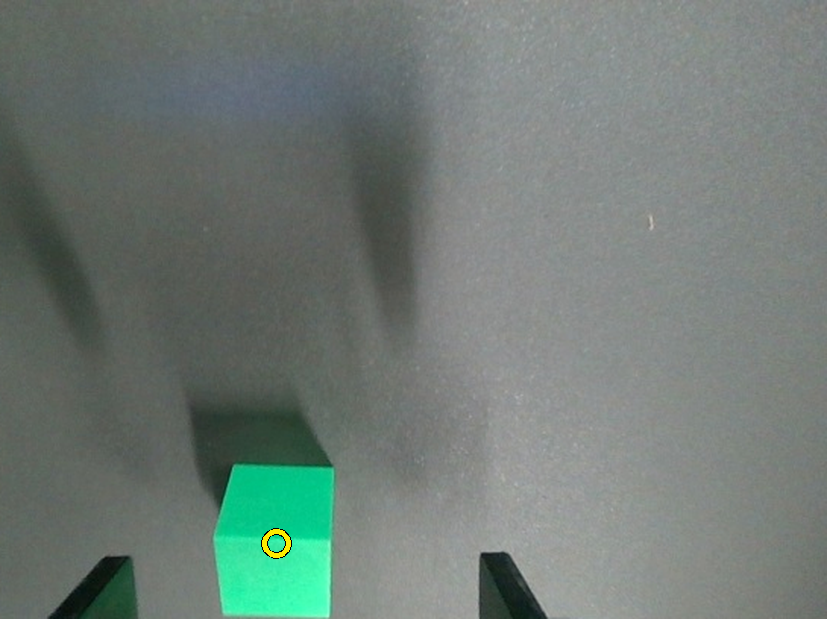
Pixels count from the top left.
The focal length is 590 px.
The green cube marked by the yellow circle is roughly 3.5 centimeters across.
